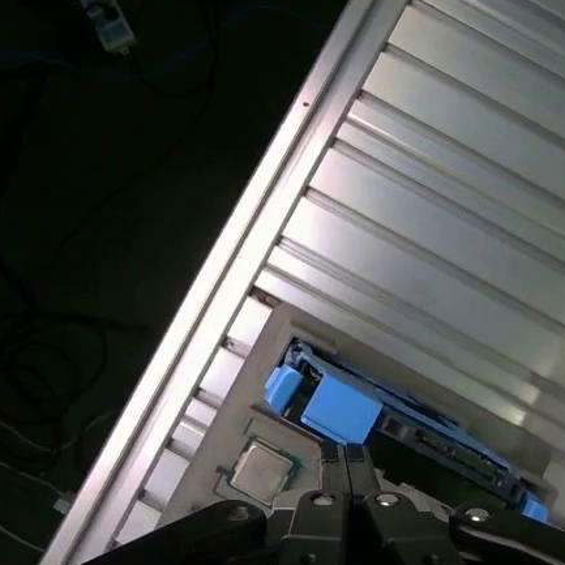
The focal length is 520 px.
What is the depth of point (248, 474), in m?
0.34
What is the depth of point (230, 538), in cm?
9.9
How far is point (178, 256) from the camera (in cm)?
117.5
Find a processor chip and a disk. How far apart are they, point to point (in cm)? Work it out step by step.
Processor chip: pixel (261, 469), depth ≈ 33.5 cm
Disk: pixel (420, 433), depth ≈ 20.6 cm
Difference in the image plane ≈ 10.0 cm
Depth difference = 33.5 − 20.6 = 12.9 cm
Distance = √(difference in the image plane² + depth difference²) = √(10.0² + 12.9²) = 16.3 cm
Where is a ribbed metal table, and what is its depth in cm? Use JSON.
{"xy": [518, 206], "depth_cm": 36.7}
